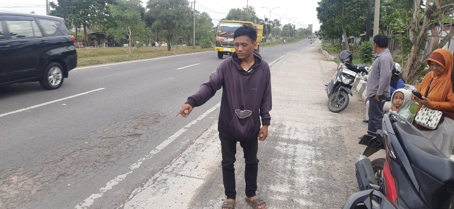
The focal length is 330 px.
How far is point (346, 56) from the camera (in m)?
7.45
